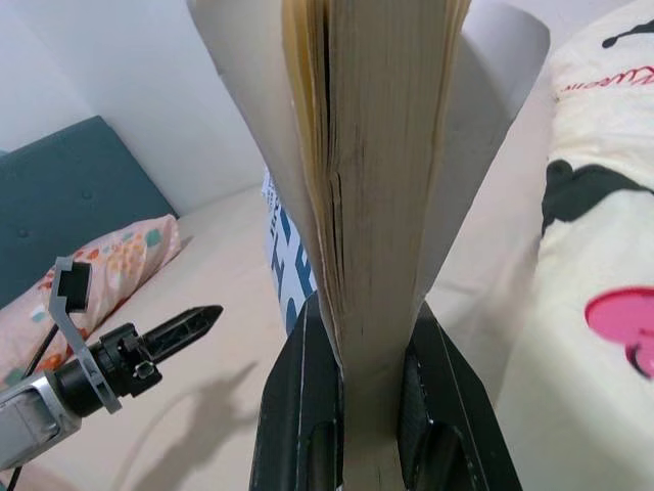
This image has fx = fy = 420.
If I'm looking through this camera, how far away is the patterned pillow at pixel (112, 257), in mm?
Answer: around 1038 millimeters
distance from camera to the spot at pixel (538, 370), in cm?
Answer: around 23.8 centimeters
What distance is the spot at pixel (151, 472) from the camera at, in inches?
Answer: around 14.9 inches
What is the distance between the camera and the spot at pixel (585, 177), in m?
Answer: around 0.369 meters
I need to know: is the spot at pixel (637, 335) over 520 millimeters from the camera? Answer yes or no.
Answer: no
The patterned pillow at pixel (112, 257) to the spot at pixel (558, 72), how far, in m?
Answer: around 1.033 meters
